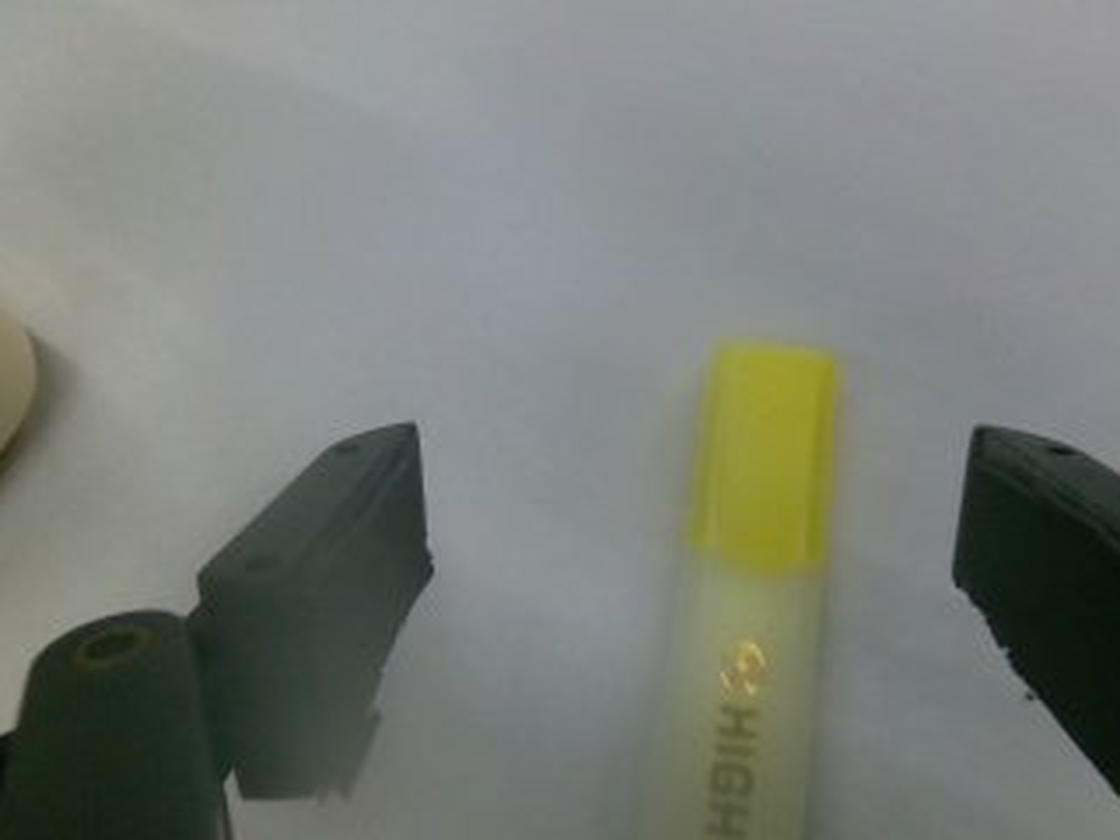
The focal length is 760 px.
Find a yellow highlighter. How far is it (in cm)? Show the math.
Position in the image: (729, 796)
Edges: (681, 588), (817, 602)
Size in pixels = √((817 - 681)² + (602 - 588)²) = 137 px
True size ≈ 2.2 cm
Distance from the camera = focal length · true size / size in pixels = 760 · 2.2 / 137 = 12.2 cm
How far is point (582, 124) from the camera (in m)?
0.17
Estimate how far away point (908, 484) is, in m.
0.14
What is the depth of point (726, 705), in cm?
12.0
